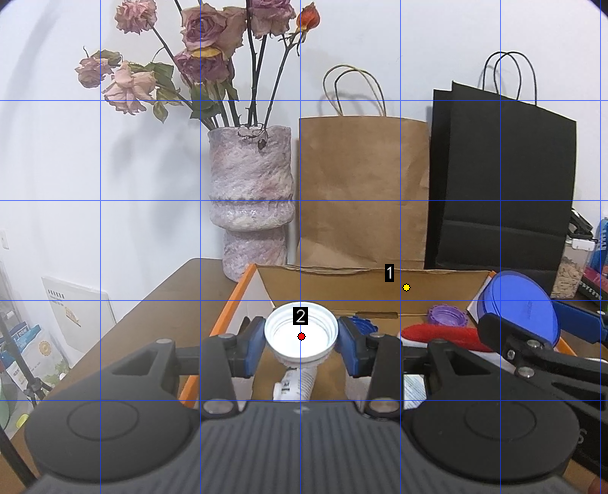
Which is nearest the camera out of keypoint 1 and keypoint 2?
keypoint 2
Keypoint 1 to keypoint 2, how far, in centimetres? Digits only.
25.2
